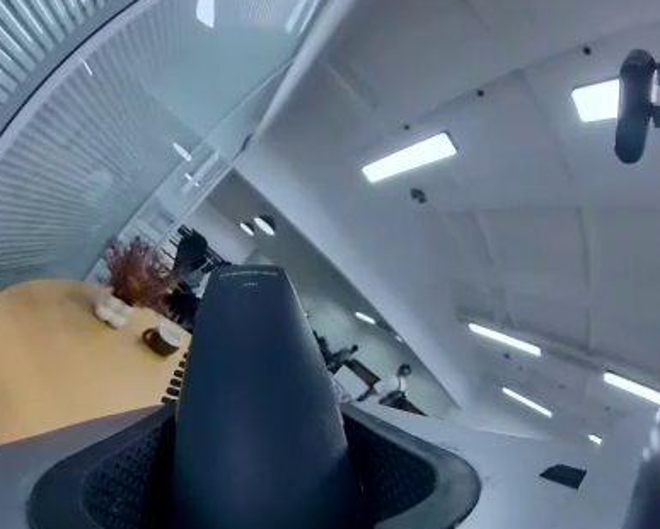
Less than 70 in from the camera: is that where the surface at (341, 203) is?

no

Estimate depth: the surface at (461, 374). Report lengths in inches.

about 239.0 in

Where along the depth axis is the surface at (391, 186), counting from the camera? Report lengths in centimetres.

about 396.3 cm

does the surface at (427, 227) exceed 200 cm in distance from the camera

yes

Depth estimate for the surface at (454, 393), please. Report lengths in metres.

about 6.025 m

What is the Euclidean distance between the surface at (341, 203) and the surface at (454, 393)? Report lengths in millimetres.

about 5382 mm

